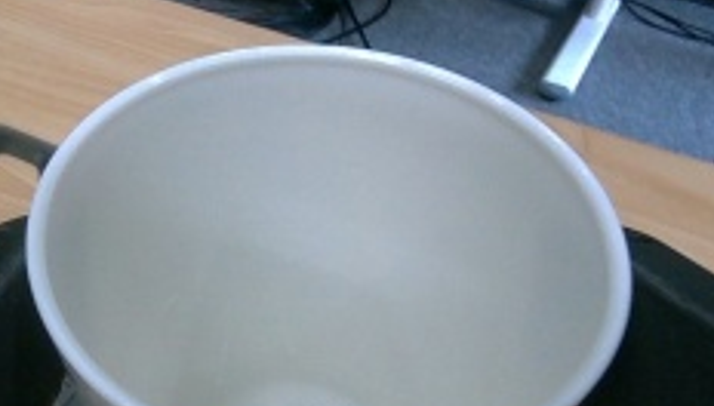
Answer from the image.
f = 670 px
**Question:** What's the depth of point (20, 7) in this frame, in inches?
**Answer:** Around 16.9 inches.

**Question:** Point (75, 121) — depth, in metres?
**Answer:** About 0.348 metres from the camera.

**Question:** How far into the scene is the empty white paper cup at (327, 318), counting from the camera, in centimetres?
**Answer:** I'd say 13.9 centimetres.

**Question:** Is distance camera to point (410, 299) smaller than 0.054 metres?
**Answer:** no

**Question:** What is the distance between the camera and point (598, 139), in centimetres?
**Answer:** Looks like 38.2 centimetres.

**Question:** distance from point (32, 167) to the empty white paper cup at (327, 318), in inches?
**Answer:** I'd say 9.5 inches.

